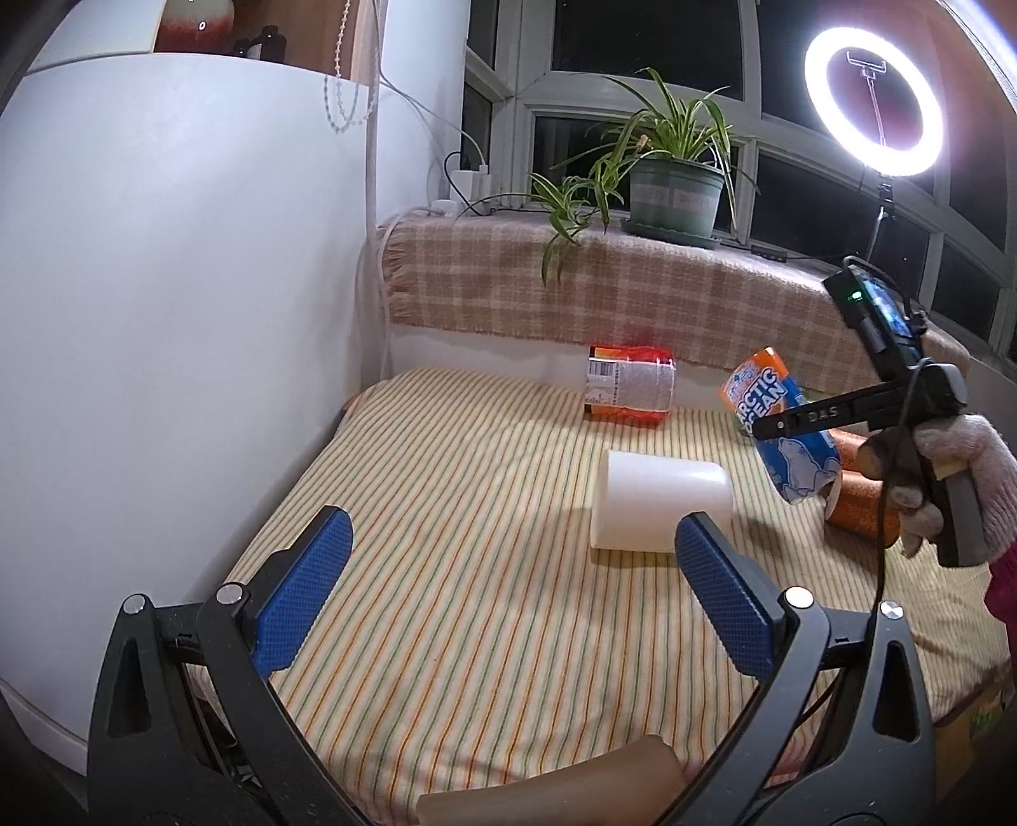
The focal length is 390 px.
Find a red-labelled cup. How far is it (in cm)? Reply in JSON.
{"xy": [628, 391], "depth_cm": 40.0}
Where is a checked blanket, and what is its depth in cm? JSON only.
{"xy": [635, 298], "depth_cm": 42.2}
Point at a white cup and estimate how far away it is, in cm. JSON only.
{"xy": [661, 501], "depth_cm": 24.1}
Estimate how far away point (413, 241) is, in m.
0.45
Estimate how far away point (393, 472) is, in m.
0.34
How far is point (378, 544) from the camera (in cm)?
27.0
